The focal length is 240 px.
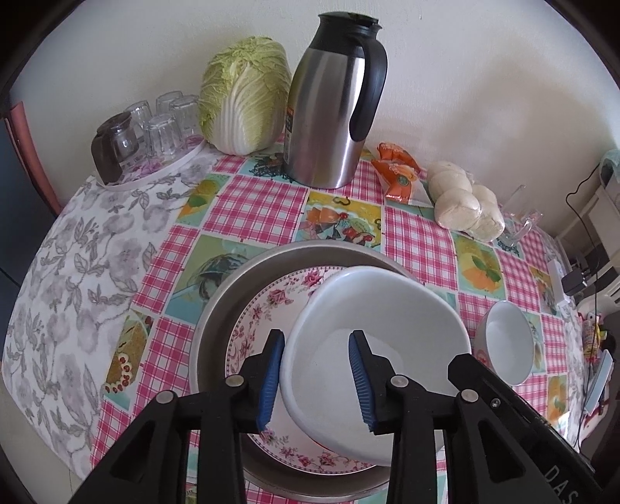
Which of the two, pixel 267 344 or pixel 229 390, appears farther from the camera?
pixel 267 344

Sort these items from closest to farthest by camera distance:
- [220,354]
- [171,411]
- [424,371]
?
[171,411] < [424,371] < [220,354]

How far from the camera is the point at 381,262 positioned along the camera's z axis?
8.96 inches

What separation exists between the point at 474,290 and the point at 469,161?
347mm

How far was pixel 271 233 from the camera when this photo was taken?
0.970 feet

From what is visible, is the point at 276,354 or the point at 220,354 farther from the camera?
the point at 220,354

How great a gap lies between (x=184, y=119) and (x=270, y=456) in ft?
1.630

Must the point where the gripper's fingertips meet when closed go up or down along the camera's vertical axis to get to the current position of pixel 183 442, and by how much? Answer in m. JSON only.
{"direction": "down", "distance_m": 0.022}

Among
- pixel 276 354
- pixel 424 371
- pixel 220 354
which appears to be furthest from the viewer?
pixel 220 354

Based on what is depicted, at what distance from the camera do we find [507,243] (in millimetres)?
381

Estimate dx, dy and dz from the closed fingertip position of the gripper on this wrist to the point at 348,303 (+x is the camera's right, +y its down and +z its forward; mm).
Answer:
(22, -15, 19)

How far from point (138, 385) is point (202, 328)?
0.408 feet

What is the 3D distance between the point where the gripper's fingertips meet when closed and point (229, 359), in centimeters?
7.8

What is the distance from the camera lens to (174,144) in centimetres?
32.0

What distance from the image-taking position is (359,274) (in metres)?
0.140

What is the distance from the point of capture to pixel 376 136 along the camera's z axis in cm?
44.8

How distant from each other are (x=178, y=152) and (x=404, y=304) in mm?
431

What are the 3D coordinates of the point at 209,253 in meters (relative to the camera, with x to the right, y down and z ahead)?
(-0.128, -0.024, 0.271)

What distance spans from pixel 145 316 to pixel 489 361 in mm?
388

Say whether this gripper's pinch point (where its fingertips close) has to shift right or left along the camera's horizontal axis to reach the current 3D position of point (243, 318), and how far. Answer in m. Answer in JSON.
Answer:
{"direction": "left", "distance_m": 0.055}

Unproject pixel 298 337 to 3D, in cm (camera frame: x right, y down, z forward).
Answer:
(-0.7, 3.1, 11.0)

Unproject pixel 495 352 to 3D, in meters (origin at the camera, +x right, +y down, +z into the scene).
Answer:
(0.239, 0.105, 0.233)

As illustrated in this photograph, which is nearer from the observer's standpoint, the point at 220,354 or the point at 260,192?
the point at 220,354

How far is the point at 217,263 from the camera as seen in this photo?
10.48 inches

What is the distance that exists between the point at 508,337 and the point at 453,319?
0.216 metres

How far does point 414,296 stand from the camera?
0.473 feet

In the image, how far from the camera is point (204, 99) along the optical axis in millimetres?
258
